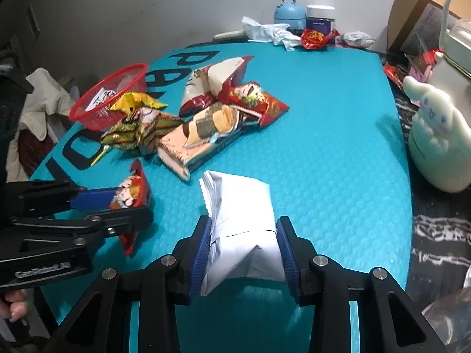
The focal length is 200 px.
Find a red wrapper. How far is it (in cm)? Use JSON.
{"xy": [248, 98], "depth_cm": 21.5}
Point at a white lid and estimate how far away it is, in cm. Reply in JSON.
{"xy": [317, 11], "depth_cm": 34.3}
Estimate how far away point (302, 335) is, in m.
0.092
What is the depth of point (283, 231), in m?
0.095
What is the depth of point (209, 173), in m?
0.123
